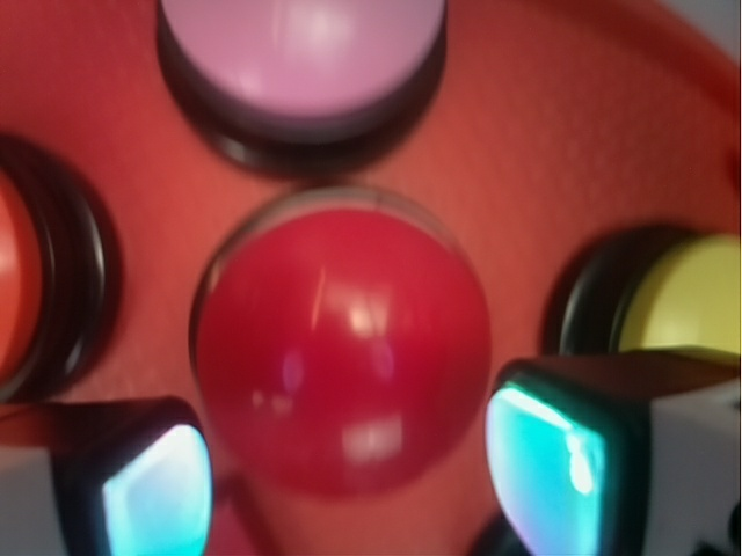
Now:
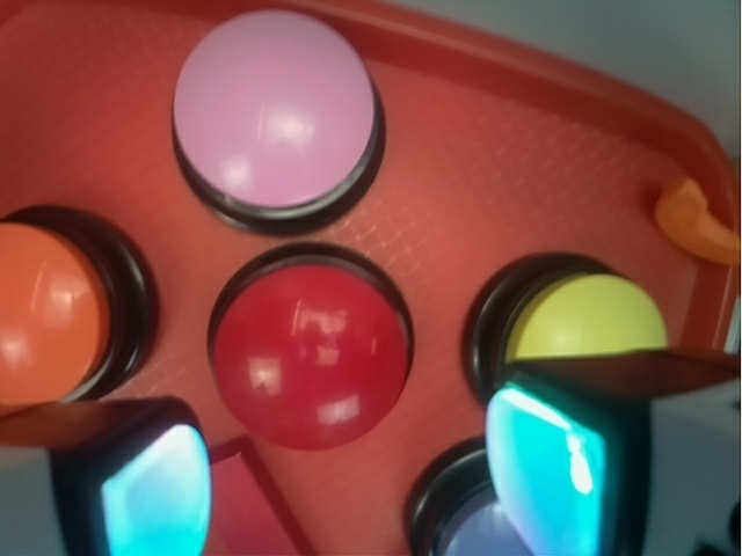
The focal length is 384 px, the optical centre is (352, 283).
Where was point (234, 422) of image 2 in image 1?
[223, 452]
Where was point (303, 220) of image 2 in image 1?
[332, 149]
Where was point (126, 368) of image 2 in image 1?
[68, 369]
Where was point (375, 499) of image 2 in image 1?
out of view
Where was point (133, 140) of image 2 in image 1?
[106, 54]
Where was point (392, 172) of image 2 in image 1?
[449, 109]
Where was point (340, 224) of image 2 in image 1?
[381, 167]
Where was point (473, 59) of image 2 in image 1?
out of view
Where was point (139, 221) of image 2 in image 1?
[103, 160]
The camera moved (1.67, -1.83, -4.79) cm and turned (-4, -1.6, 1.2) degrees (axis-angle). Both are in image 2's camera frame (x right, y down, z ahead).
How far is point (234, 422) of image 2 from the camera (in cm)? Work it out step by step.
Same point in image 1: (223, 452)
Lens distortion: small
With the camera's turn undone = (223, 452) rotated by (4, 1.6, -1.2) degrees = (241, 422)
Parallax in x = 241 - 234 = 7 px, too small to triangulate
Depth ≈ 17.2 cm
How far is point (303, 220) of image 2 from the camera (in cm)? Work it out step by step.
Same point in image 1: (332, 149)
Lens distortion: small
With the camera's turn undone = (332, 149) rotated by (4, 1.6, -1.2) degrees = (339, 119)
Parallax in y = 119 - 220 = -101 px
Pixels from centre = 119 - 283 = -164 px
Depth = (focal length · move down - pixels from centre · move ahead) / parallax = (384 · (-1.83) - (-164) · (-4.79)) / (-101) = (-702.72 - 785.56) / (-101) = -1488.28 / (-101) = 14.7 cm
